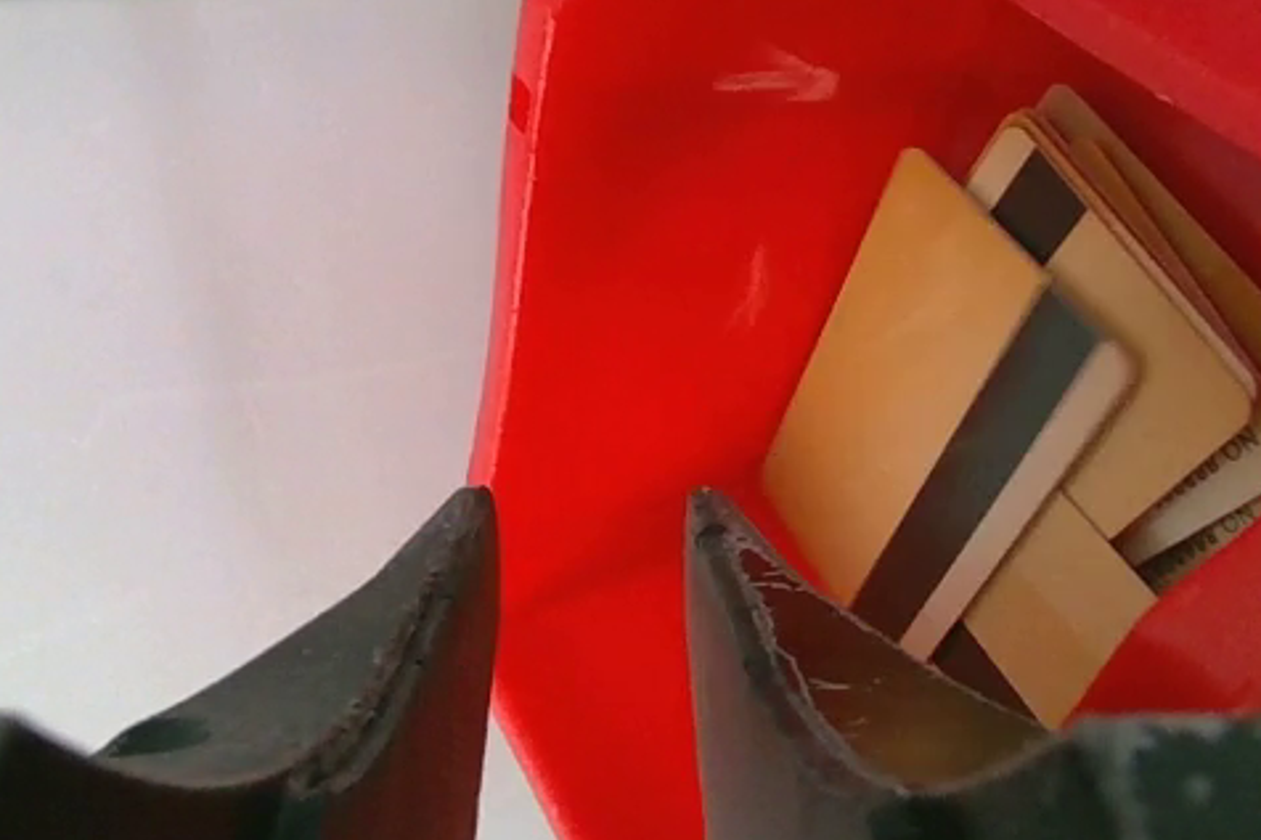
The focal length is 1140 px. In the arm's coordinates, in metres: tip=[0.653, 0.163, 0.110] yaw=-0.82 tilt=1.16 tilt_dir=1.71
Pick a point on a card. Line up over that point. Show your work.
Card: at (965, 382)
Where the gripper would land: (996, 412)
Offset right in the image ≈ -0.007 m
Offset up in the image ≈ 0.003 m
Image right, in the arm's axes = (cos(yaw), sin(yaw)) = (cos(-0.82), sin(-0.82)) = (0.682, -0.731)
Image up, in the arm's axes = (-sin(yaw), cos(yaw)) = (0.731, 0.682)
Move = offset right × image right + offset up × image up = -0.007 × (0.682, -0.731) + 0.003 × (0.731, 0.682) = (-0.003, 0.007) m
Goal = tip + move = (0.653, 0.163) + (-0.003, 0.007) = (0.650, 0.170) m
Length of the move = √((-0.003)² + 0.007²) = 0.008 m
Lined up before moving (within 0.02 m)? 0.008 < 0.02, so yes
